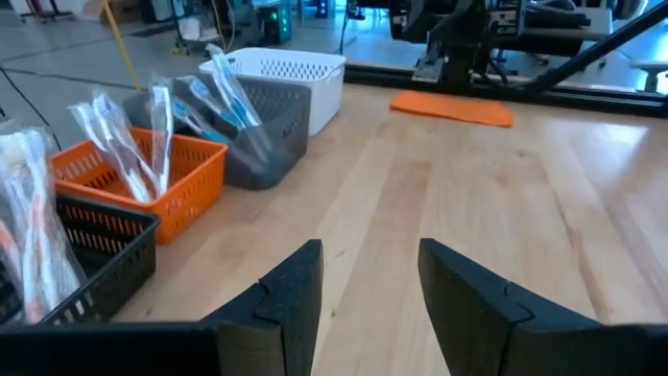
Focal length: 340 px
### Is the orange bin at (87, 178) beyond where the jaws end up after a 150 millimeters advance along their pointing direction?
yes

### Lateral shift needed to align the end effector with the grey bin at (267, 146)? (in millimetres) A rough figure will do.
84 millimeters to the left

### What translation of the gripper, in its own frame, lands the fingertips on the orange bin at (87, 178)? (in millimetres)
278 millimeters to the left, then 53 millimeters down, then 244 millimeters forward

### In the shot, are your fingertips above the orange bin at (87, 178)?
no

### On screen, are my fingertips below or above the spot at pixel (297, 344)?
above

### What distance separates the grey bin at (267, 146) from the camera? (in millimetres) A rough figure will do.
355 millimeters

